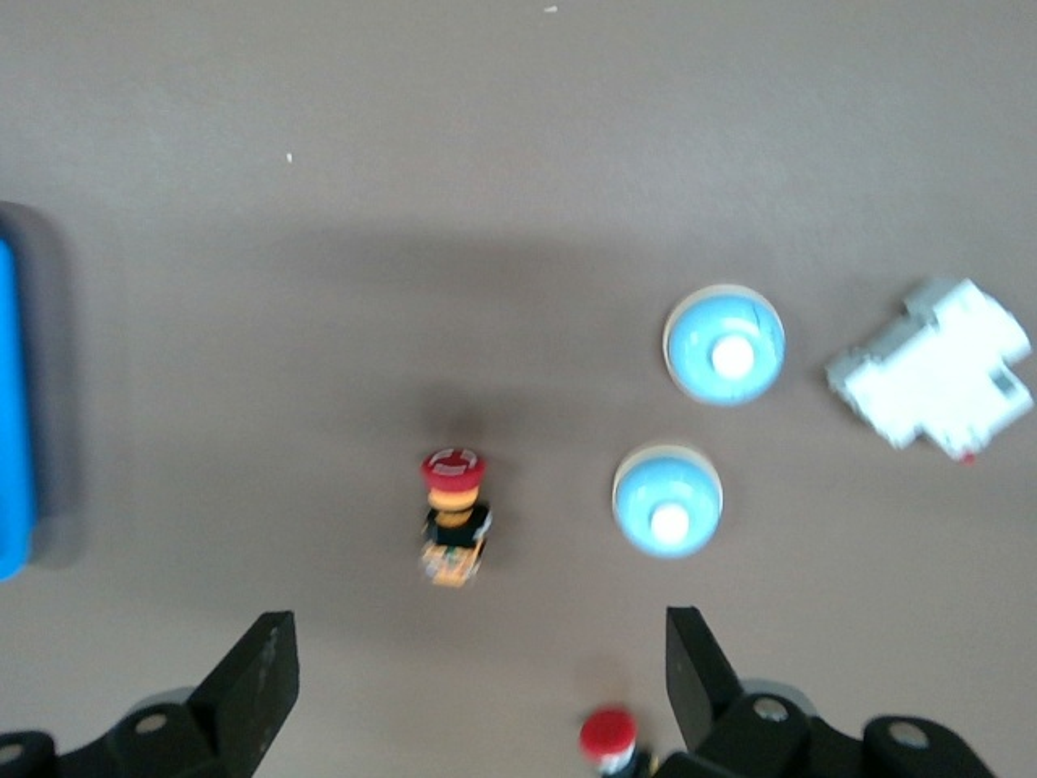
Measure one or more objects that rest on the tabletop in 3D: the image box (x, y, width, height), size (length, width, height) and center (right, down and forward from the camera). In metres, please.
1. blue plastic object: [664, 285, 122, 120]; [0.059, 0.058, 0.039]; [0.108, -0.024, 0.332] m
2. blue plastic object: [612, 446, 111, 112]; [0.058, 0.058, 0.041]; [0.084, 0.062, 0.358] m
3. toy figurine: [421, 449, 72, 138]; [0.084, 0.038, 0.033]; [-0.037, 0.079, 0.387] m

